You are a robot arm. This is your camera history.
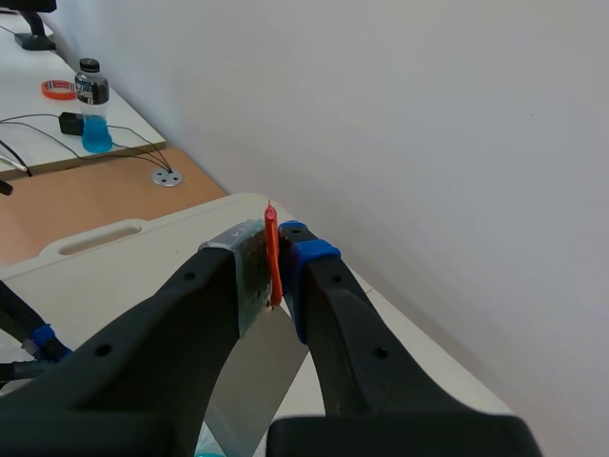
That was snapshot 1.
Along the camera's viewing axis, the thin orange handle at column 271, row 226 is 12 centimeters out.
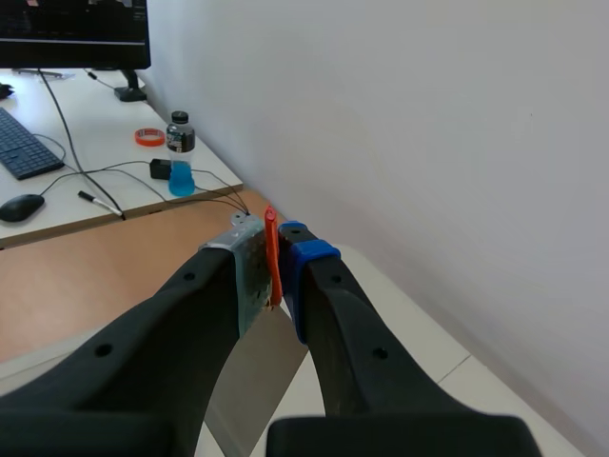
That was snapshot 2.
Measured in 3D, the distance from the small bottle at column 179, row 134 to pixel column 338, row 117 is 39 centimeters.
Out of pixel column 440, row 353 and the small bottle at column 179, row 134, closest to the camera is pixel column 440, row 353.
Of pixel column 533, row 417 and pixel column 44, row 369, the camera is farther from pixel column 533, row 417.
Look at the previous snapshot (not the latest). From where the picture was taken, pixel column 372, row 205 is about 68 centimeters away.
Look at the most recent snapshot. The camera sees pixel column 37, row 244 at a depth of 78 centimeters.
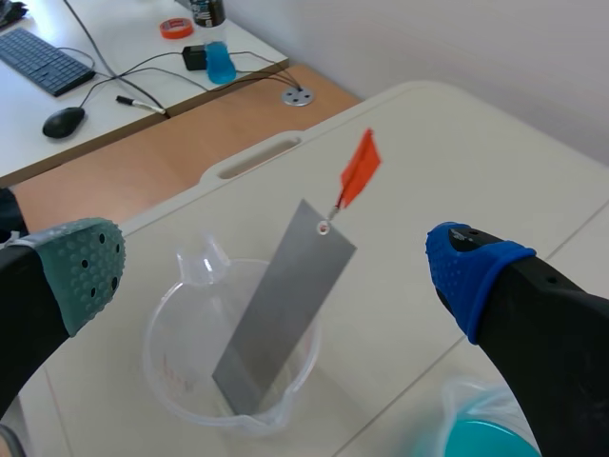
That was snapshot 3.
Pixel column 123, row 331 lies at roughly 29 centimeters from the camera.
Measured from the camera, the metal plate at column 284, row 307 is 21 centimeters away.
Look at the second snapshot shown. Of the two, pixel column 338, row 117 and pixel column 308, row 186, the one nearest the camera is pixel column 338, row 117.
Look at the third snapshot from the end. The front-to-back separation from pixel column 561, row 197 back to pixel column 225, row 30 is 31 centimeters.
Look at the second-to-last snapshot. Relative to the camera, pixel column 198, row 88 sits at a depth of 120 centimeters.
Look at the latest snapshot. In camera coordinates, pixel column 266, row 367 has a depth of 22 centimeters.
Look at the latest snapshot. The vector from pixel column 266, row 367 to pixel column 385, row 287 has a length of 13 centimeters.
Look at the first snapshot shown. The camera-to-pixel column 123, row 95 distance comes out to 118 centimeters.
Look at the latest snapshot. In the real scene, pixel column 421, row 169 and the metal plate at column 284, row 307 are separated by 25 centimeters, point to point.
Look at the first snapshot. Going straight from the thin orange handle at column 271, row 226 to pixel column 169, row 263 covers 42 centimeters.
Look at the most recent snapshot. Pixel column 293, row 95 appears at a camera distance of 86 centimeters.
